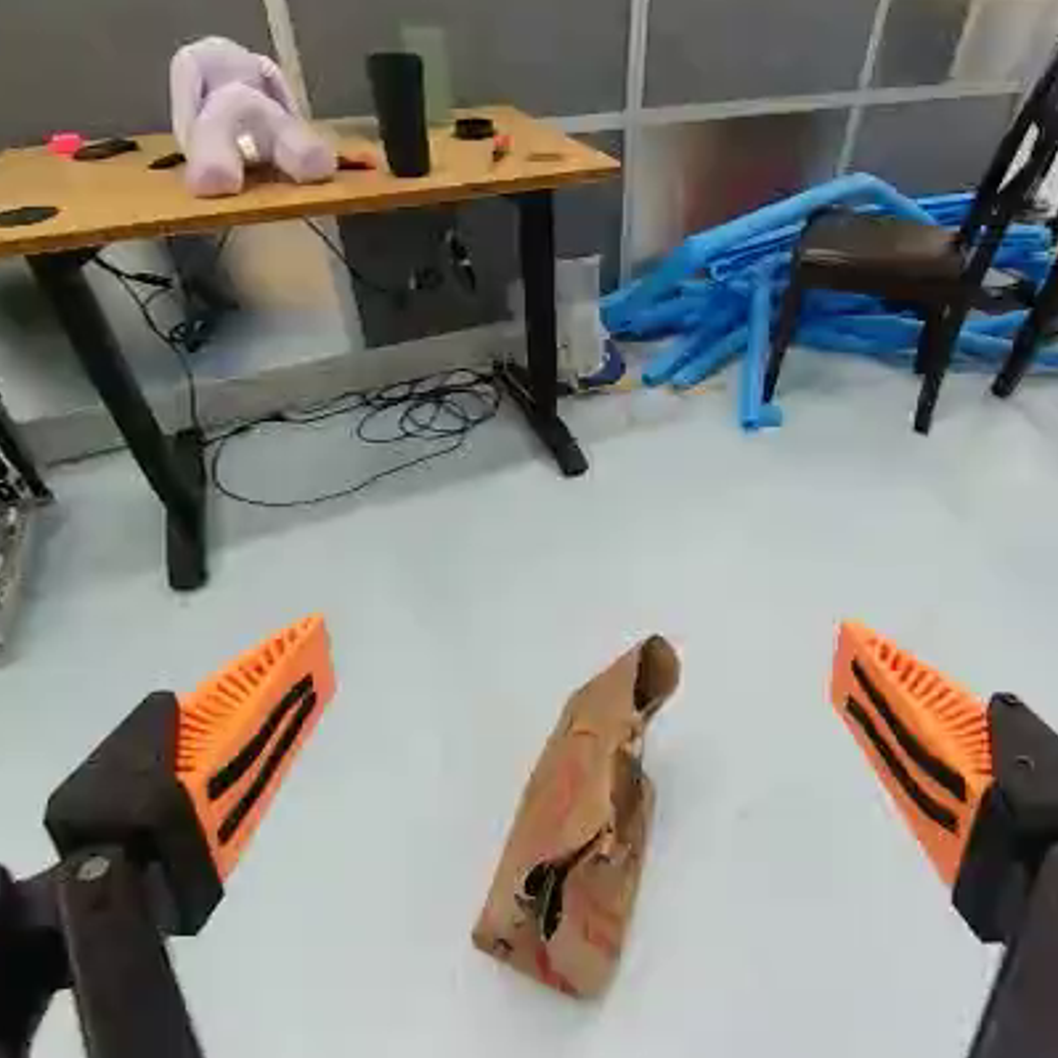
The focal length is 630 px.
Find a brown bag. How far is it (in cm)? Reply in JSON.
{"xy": [589, 818], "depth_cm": 67.7}
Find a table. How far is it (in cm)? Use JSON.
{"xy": [123, 197], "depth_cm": 82.9}
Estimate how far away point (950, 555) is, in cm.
139.1
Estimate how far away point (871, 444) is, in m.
1.709
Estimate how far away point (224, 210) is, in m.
0.790
